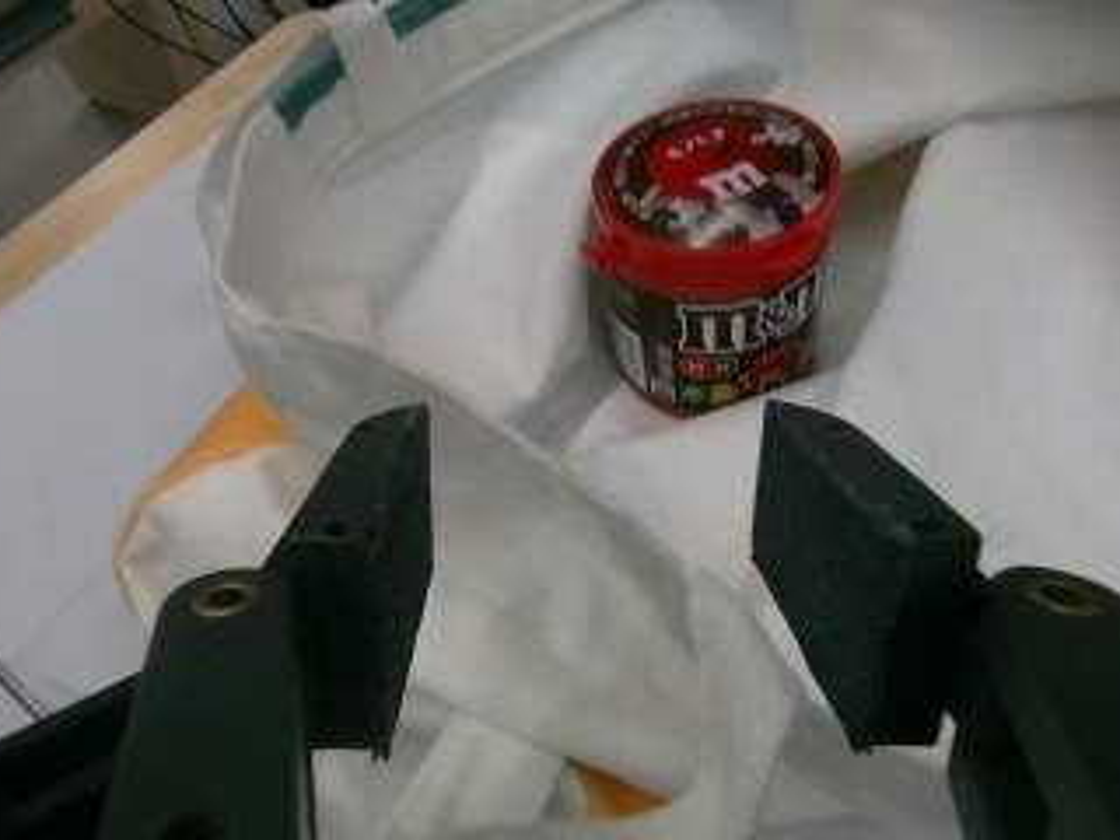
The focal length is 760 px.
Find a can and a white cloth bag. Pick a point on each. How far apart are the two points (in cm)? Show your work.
Can: at (715, 183), depth ≈ 19.2 cm
White cloth bag: at (1034, 334), depth ≈ 19.2 cm
Difference across the image ≈ 9.0 cm
Depth difference = 19.2 − 19.2 = 0.0 cm
Total distance = √(difference across the image² + depth difference²) = √(9.0² + 0.0²) = 9.0 cm
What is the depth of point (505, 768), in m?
0.15
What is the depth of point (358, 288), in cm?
24.1
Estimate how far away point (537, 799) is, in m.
0.14
